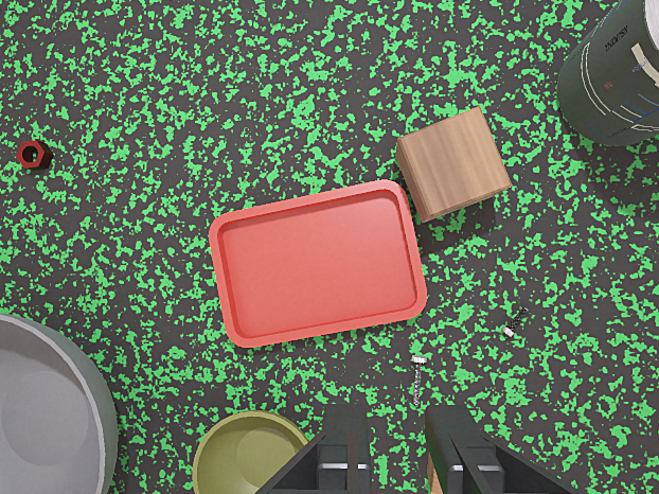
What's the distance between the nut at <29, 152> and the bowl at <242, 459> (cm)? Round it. 27
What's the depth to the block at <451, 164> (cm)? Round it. 26
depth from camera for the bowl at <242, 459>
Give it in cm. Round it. 32
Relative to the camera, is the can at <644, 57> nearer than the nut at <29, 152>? yes
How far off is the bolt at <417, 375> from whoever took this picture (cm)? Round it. 31
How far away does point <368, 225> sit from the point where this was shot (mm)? 314
